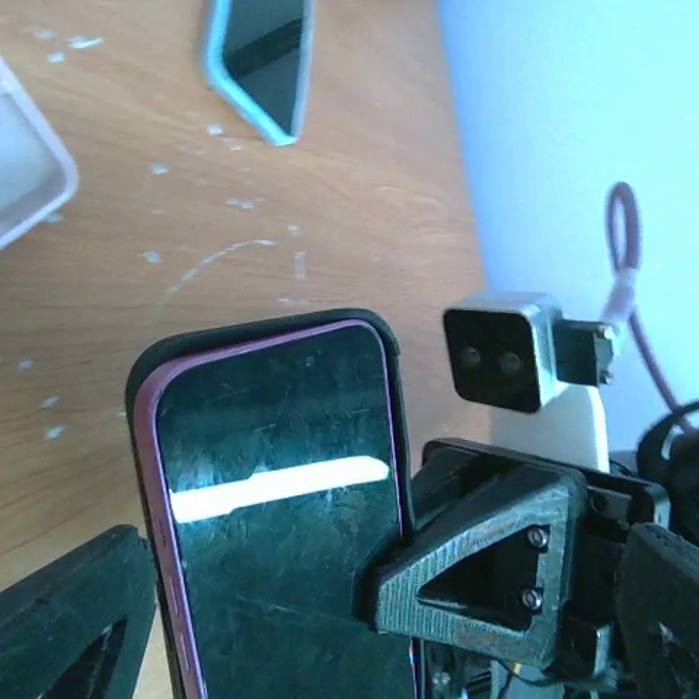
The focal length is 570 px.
Horizontally, the pale blue phone case at pixel column 222, row 80 falls on this side of the gripper in the photo: left
The sideways direction that takes the gripper away from the black phone case at pixel column 192, row 342 is right.
The gripper lines up with the purple-edged phone by moving to the left.
The depth of the pale blue phone case at pixel column 222, row 80 relative to the purple-edged phone, from the camera's perspective: farther.
